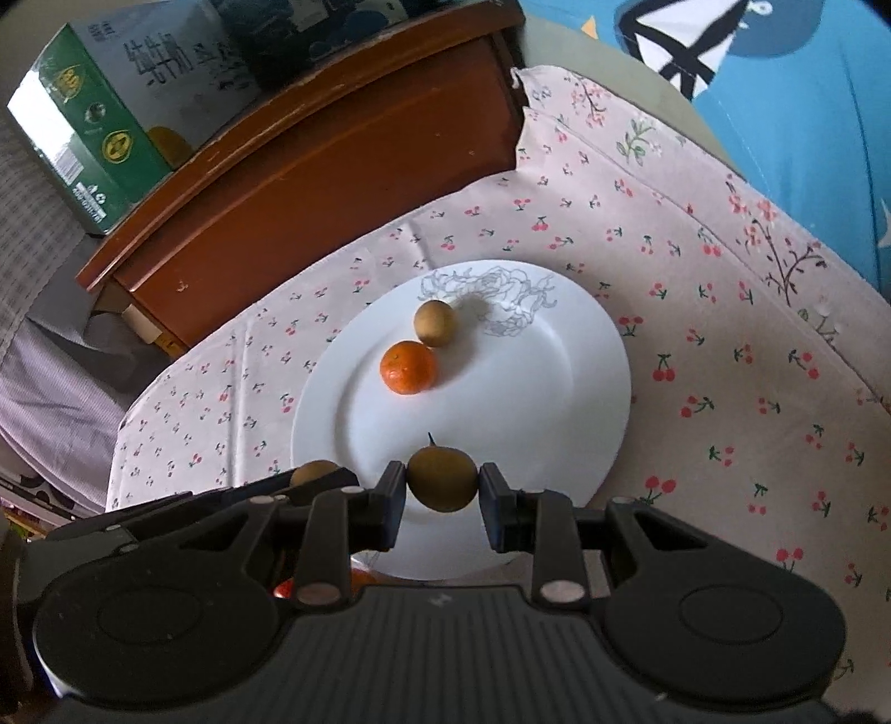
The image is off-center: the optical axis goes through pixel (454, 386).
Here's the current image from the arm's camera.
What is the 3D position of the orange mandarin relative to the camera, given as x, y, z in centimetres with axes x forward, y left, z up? 23.2, 1.8, 0.4
